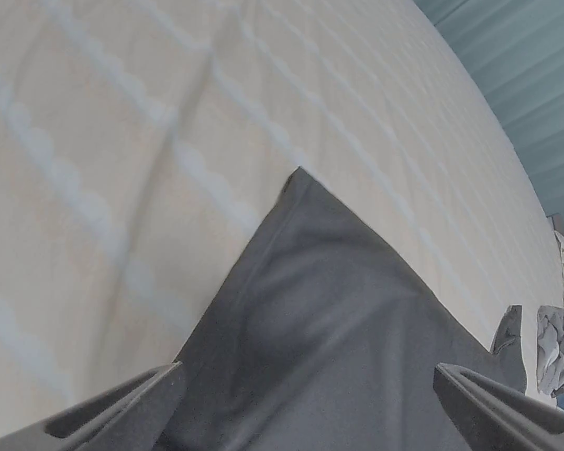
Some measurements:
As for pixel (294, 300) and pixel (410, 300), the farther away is pixel (410, 300).
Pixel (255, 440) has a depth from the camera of 14 centimeters.
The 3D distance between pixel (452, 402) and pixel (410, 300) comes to 19 centimeters.
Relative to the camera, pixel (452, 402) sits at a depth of 7 centimeters.
